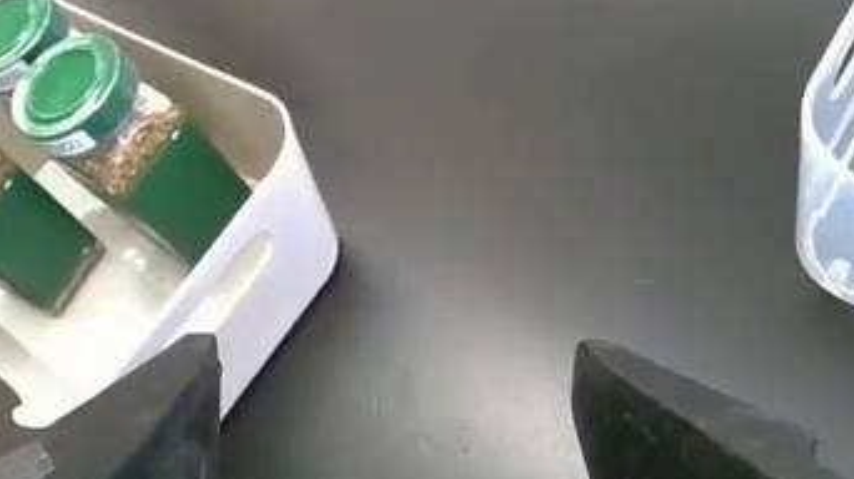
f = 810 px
how much distance between gripper fingers and the round green-lidded spice jar at (18,23)
Use inches.
=> 9.8 inches.
how much distance between gripper fingers and the white tray at (283,275)
Use inches.
=> 7.5 inches.
